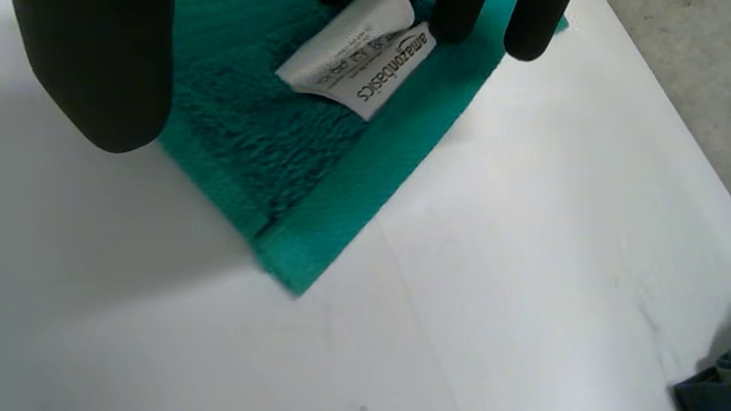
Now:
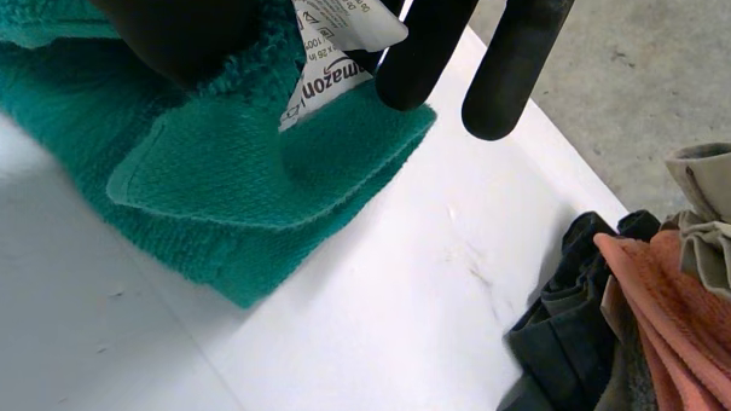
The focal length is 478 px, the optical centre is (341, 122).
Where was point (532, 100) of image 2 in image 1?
[713, 171]
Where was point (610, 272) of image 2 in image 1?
out of view
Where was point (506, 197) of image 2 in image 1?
[680, 252]
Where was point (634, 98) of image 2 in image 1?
out of view
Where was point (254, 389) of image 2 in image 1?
[434, 313]
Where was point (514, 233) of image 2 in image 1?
[686, 291]
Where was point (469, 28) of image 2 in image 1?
[653, 77]
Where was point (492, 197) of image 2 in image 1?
[665, 245]
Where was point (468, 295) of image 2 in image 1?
[633, 328]
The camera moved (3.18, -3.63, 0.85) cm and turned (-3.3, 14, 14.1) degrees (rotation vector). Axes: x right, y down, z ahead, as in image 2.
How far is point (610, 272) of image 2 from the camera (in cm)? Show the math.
Same point in image 1: out of view, so can't triangulate
Depth by eye ≈ 27.7 cm
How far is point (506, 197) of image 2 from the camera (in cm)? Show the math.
Same point in image 1: (680, 252)
Lens distortion: small
Corrected for the turn = (680, 252) rotated by (3.3, -14, -14.1) degrees = (541, 147)
Disparity in y = 147 - 197 = -50 px
Pixels from centre = 147 - 122 = 25 px
Depth = (focal length · move down - pixels from centre · move ahead) / disparity = (478 · (-3.63) - 25 · 0.85) / (-50) = (-1735.14 - 21.25) / (-50) = -1756.39 / (-50) = 35.1 cm
